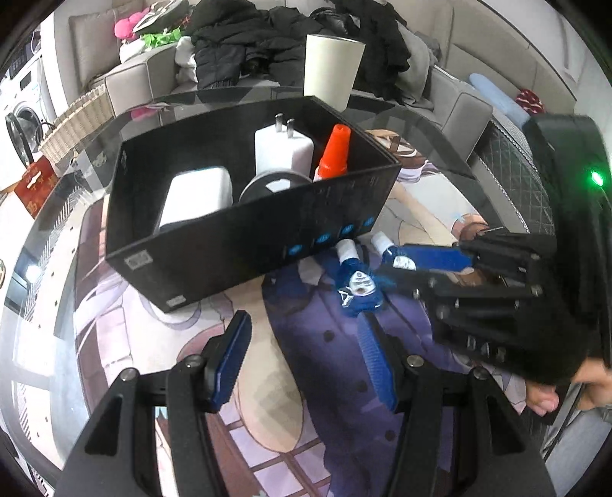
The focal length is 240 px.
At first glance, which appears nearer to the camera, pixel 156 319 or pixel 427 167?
pixel 156 319

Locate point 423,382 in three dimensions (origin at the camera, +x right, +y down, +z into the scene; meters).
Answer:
(0.039, 0.042, 0.062)

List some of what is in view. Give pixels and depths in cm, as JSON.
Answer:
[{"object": "charger", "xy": [281, 147], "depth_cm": 16.1}]

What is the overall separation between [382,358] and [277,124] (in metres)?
0.168

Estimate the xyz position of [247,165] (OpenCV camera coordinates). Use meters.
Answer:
(-0.055, -0.086, 0.211)

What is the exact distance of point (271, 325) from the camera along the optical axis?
146 mm

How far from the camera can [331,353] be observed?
14.0 centimetres

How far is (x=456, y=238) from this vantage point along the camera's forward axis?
206 mm

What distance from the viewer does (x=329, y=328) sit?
14.9 centimetres

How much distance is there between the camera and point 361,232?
187 millimetres

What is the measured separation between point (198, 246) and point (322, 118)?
154 mm

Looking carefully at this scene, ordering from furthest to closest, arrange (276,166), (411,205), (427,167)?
(427,167), (411,205), (276,166)

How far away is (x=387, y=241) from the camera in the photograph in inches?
7.01

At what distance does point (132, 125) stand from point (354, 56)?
424mm

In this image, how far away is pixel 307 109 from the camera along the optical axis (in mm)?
190

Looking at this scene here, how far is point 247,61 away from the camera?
21.82 inches

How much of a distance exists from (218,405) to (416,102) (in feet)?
3.204

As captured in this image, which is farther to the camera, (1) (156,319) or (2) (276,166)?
(2) (276,166)
